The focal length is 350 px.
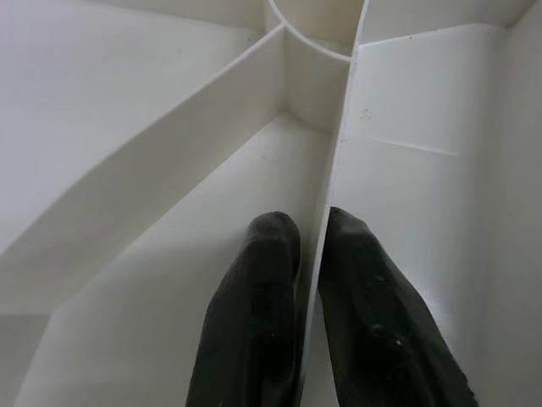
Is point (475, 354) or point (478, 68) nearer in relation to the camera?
point (475, 354)

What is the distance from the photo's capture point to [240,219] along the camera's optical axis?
4.42 inches

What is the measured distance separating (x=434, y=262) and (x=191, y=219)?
7.8cm

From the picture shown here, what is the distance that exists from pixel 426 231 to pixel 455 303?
0.073ft

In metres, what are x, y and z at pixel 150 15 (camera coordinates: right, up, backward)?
(-0.056, 0.084, -0.155)

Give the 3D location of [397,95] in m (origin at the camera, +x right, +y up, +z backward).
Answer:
(0.044, 0.038, -0.123)

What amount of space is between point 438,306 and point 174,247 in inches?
3.25

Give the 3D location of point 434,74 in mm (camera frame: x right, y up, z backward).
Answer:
(59, 47, -126)

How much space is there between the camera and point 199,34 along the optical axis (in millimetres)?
146

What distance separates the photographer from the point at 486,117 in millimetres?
122

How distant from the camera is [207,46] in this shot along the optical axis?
0.14 metres

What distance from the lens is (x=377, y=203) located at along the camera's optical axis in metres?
0.11

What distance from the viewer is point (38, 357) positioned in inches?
4.20

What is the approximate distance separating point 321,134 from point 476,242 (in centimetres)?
6.0

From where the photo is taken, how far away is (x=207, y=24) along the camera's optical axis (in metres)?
0.15

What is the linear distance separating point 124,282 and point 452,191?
0.11 m

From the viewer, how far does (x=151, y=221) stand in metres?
0.12

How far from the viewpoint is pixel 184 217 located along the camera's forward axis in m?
0.12

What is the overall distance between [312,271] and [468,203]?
66 mm
